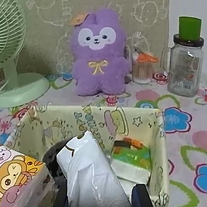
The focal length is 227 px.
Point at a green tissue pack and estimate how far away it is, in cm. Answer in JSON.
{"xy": [131, 159], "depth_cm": 27.7}
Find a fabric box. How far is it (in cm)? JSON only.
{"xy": [159, 147], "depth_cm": 25.5}
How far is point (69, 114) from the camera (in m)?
0.327
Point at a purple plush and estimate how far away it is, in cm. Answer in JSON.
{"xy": [100, 54], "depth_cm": 49.9}
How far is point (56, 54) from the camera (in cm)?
62.9
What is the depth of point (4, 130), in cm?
45.8
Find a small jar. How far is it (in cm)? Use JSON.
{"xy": [142, 67], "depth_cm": 54.6}
